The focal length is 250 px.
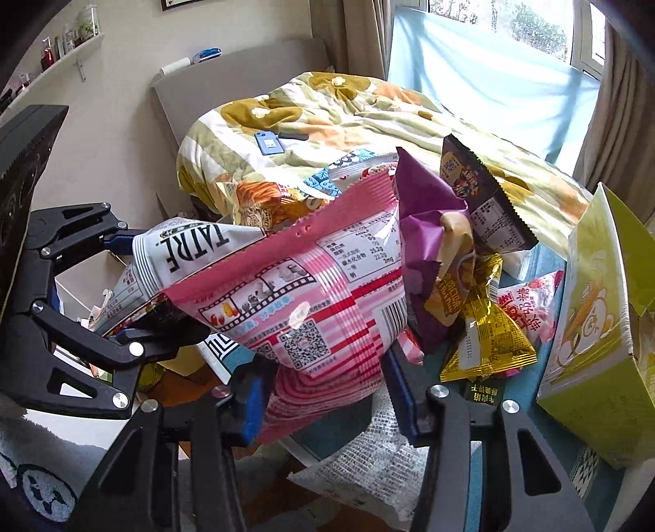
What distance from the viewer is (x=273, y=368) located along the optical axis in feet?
0.289

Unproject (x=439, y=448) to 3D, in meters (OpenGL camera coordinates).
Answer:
(0.028, -0.043, -0.049)

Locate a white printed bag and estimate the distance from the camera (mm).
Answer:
(368, 463), 105 mm

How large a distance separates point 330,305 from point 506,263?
25.6 cm

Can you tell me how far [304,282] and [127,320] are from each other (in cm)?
8.2

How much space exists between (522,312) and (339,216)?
19.5 centimetres

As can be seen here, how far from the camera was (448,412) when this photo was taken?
2.39 inches

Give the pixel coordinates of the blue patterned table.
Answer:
(573, 463)

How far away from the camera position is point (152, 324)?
9.0 cm

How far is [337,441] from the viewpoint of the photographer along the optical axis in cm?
16.0

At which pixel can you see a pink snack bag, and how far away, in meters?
[310, 303], 0.081 meters

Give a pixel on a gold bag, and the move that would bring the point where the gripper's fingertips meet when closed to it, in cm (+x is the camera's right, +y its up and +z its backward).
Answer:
(486, 336), offset (11.6, -0.6, -2.7)

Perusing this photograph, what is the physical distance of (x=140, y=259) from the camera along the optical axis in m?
0.088

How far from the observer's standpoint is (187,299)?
0.075m

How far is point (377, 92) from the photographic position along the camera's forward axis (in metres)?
0.934

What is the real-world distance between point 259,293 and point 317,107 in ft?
3.512

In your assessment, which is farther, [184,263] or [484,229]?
[484,229]

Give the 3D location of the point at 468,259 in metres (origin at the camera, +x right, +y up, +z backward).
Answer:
(0.093, 0.013, -0.150)

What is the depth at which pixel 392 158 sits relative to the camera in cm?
25.8

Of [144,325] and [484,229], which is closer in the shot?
[144,325]

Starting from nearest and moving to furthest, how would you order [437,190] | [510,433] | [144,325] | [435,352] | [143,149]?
1. [510,433]
2. [144,325]
3. [437,190]
4. [435,352]
5. [143,149]
